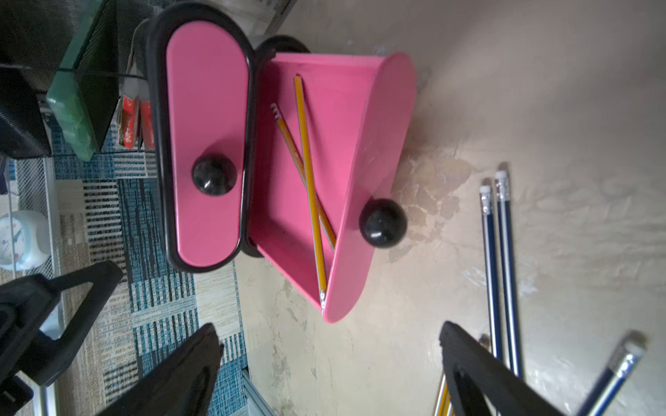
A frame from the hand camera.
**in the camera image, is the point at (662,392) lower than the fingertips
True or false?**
True

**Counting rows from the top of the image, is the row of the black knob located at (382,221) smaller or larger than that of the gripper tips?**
Smaller

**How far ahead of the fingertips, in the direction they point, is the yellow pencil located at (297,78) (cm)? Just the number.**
17.3

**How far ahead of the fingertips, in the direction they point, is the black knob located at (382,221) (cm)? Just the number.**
6.7

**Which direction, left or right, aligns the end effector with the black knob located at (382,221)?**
right

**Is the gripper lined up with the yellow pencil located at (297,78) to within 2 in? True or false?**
False

